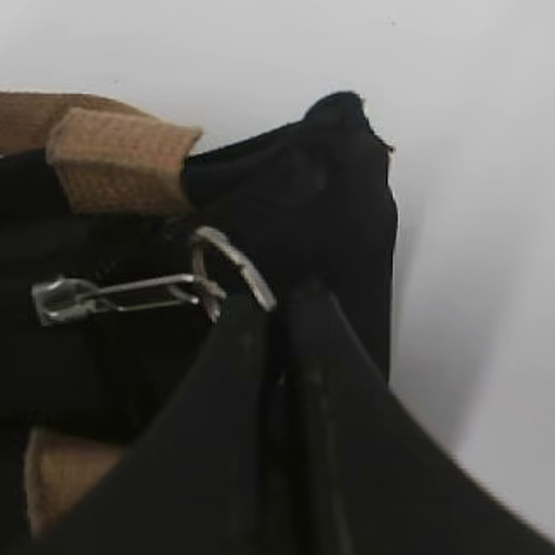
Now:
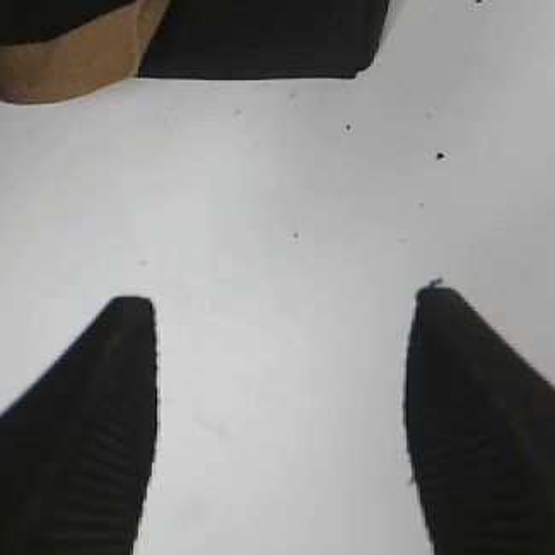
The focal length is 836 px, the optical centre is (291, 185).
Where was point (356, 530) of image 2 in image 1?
out of view
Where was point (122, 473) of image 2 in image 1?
on the gripper
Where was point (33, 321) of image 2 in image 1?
out of view
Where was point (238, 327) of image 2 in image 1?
out of view
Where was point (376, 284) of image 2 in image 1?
out of view
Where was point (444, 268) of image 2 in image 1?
out of view
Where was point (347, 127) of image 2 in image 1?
out of view
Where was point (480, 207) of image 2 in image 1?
out of view
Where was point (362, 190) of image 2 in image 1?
out of view
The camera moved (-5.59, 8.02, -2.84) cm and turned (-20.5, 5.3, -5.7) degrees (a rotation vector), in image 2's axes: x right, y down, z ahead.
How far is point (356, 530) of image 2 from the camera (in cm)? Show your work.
In image 1: out of view, so can't triangulate
Depth ≈ 35.9 cm
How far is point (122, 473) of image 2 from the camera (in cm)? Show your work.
In image 1: it moves with the camera, so can't triangulate
Depth ≈ 9.9 cm
